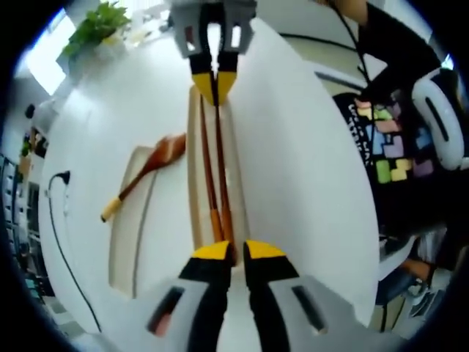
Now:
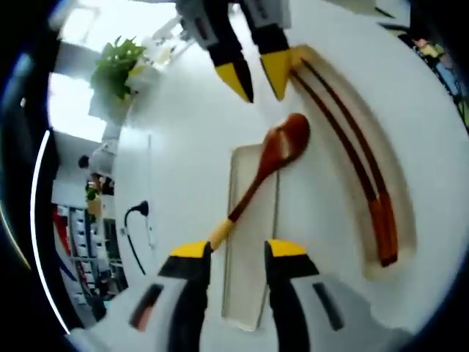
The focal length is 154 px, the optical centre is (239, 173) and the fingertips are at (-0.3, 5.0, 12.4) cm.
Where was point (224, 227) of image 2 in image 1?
[114, 202]
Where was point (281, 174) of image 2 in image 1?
[158, 173]
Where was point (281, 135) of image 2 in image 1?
[169, 145]
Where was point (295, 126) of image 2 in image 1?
[178, 141]
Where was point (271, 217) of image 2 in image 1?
[143, 203]
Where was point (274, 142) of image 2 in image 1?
[161, 149]
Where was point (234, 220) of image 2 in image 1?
[122, 199]
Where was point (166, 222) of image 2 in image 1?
[80, 192]
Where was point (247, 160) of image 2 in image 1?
[141, 158]
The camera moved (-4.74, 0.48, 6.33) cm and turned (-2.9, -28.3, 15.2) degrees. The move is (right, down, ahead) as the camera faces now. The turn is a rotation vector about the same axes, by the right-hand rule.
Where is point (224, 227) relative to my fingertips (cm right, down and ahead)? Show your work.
Match in image 1: (114, 202)
Lens distortion: too large to triangulate
Depth by eye ~ 16.0 cm
Right of the camera ~ -1.6 cm
Down from the camera ~ 5.9 cm
From the fingertips = (right, down, depth) - fingertips = (-1.6, 5.9, 16.0) - (-0.3, 5.0, 12.4) = (-1.3, 0.9, 3.6) cm
Between the fingers? no
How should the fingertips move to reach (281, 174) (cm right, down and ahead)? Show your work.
Match in image 1: (158, 173)
Lens distortion: too large to triangulate
Depth by eye ~ 14.4 cm
Right of the camera ~ 4.1 cm
Down from the camera ~ 0.2 cm
From the fingertips = (right, down, depth) - fingertips = (4.1, 0.2, 14.4) - (-0.3, 5.0, 12.4) = (4.4, -4.8, 2.0) cm
Between the fingers? no
